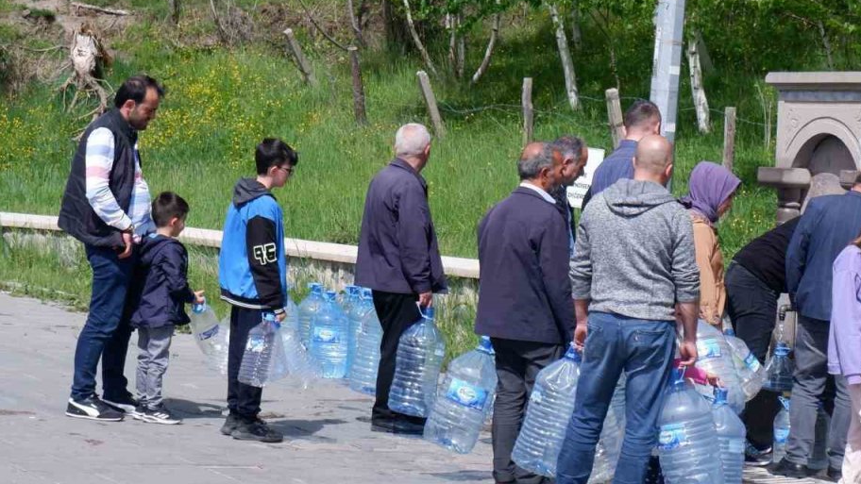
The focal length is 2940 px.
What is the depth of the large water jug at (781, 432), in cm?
1712.5
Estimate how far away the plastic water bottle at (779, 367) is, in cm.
1789.1
